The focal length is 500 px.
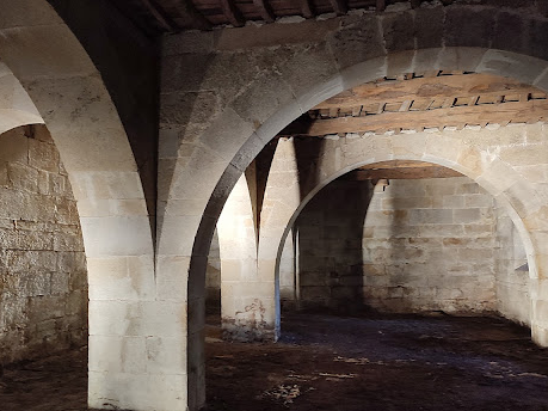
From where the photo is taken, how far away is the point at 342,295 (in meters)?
9.62

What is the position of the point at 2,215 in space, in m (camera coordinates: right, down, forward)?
(-2.59, 0.10, 4.70)

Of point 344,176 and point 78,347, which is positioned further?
point 344,176

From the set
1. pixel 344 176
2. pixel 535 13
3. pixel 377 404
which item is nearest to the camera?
pixel 535 13

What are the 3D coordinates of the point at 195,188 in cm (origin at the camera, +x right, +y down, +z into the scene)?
(-51, -11, 322)

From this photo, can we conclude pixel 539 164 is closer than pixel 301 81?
No

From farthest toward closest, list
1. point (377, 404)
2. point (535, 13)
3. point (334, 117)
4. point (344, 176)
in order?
1. point (344, 176)
2. point (334, 117)
3. point (377, 404)
4. point (535, 13)

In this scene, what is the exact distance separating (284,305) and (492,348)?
4.33 m

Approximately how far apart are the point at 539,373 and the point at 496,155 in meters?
2.49

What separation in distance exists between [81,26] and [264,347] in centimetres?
432

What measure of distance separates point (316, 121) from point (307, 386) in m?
2.86

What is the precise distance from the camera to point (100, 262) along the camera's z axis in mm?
3297

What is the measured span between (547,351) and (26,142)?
5993 millimetres

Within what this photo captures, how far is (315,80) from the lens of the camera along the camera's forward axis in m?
3.14

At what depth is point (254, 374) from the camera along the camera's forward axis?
4500 millimetres

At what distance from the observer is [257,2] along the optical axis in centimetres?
293

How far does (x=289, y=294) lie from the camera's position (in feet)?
31.3

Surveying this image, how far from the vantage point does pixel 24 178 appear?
500cm

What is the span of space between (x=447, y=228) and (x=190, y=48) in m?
7.31

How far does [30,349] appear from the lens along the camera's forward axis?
16.0ft

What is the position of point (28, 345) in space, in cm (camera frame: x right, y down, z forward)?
(-246, 140, 486)

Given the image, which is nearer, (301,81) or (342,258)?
(301,81)

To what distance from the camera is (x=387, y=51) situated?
3.04 m
